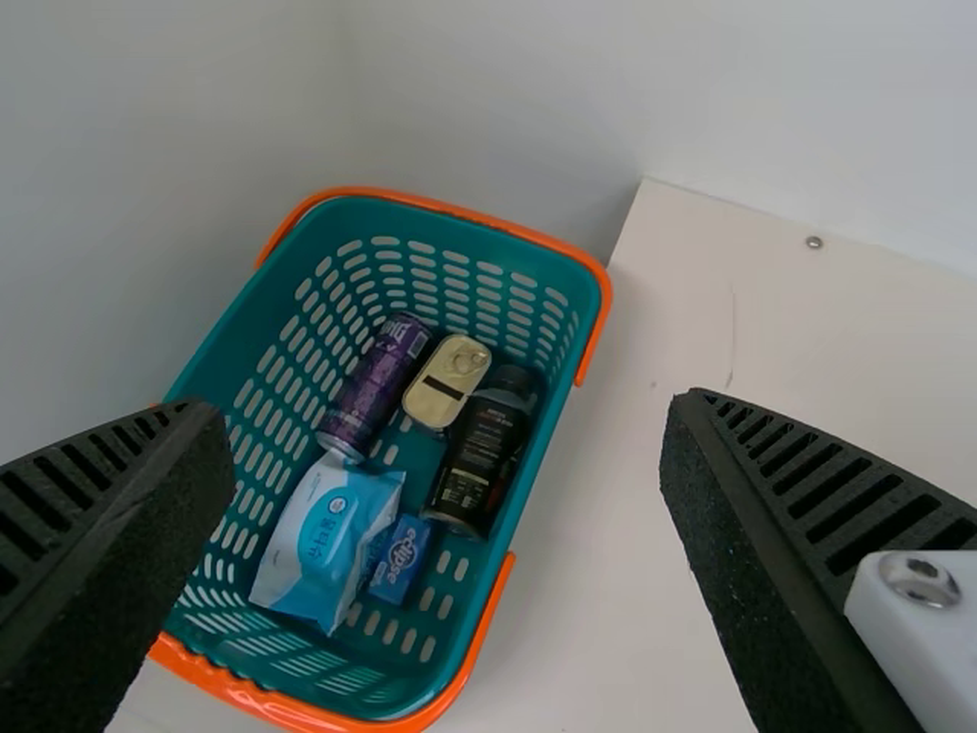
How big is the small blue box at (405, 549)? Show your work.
Actual span ≈ 7.4 cm
Edge pixels: (381, 599), (420, 520)
Span in the image = √((420 - 381)² + (599 - 520)²) = 88 px
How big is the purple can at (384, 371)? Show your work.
Actual span ≈ 15.3 cm
Edge pixels: (336, 449), (418, 318)
Span in the image = √((418 - 336)² + (449 - 318)²) = 155 px
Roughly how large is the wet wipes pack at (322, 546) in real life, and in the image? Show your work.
Actual span ≈ 13.1 cm
Edge pixels: (290, 614), (359, 472)
Span in the image = √((359 - 290)² + (614 - 472)²) = 158 px
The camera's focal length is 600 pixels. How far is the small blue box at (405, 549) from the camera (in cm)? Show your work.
Depth = focal length × actual span / span in the image = 600 × 7.4 / 88 = 50.5 cm
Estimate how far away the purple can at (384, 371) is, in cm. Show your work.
Depth = focal length × actual span / span in the image = 600 × 15.3 / 155 = 59.2 cm
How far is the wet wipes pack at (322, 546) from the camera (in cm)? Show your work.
Depth = focal length × actual span / span in the image = 600 × 13.1 / 158 = 49.7 cm
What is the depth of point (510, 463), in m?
0.536
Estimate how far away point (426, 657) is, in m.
0.511
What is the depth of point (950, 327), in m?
0.507
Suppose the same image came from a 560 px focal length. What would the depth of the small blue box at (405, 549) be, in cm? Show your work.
Depth = focal length × actual span / span in the image = 560 × 7.4 / 88 = 47.1 cm
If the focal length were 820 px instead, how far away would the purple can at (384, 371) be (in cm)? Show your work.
Depth = focal length × actual span / span in the image = 820 × 15.3 / 155 = 80.9 cm
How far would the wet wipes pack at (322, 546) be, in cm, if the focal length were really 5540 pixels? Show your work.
Depth = focal length × actual span / span in the image = 5540 × 13.1 / 158 = 459.3 cm
